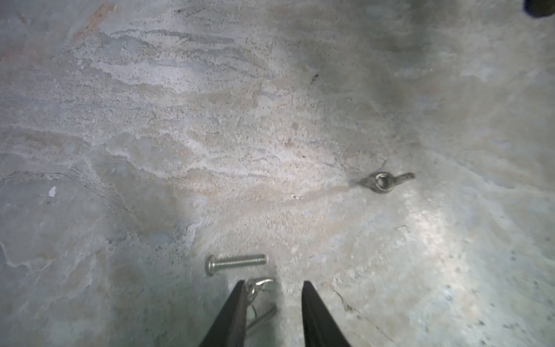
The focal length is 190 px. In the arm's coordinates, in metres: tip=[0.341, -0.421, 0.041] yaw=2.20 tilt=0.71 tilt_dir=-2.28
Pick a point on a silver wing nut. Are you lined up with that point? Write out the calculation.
Silver wing nut: pixel (263, 282)
Spot straight below the gripper: (284, 270)
Error right in the image: about -0.013 m
Error up in the image: about -0.007 m
Image right, in the arm's axes = (cos(yaw), sin(yaw)) = (cos(2.20), sin(2.20)) = (-0.589, 0.808)
Image up, in the arm's axes = (-sin(yaw), cos(yaw)) = (-0.808, -0.589)
Move = error right * image right + error up * image up = -0.013 * (-0.589, 0.808) + (-0.007) * (-0.808, -0.589) = (0.013, -0.006) m
Goal = tip + move = (0.341, -0.421) + (0.013, -0.006) = (0.354, -0.427) m
Length of the move = sqrt(0.013^2 + (-0.006)^2) = 0.014 m
Lined up (within 0.02 m)? 0.014 < 0.02, so yes
